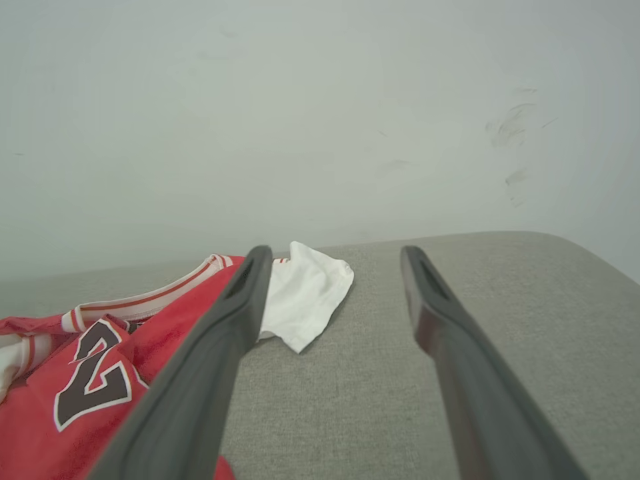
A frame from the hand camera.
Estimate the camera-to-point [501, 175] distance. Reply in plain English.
Relative to the camera, point [501, 175] sits at a depth of 548 mm.
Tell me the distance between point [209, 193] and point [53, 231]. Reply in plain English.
The distance of point [209, 193] from point [53, 231] is about 311 mm.
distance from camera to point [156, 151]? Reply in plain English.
Relative to the camera, point [156, 151] sits at a depth of 540 mm.
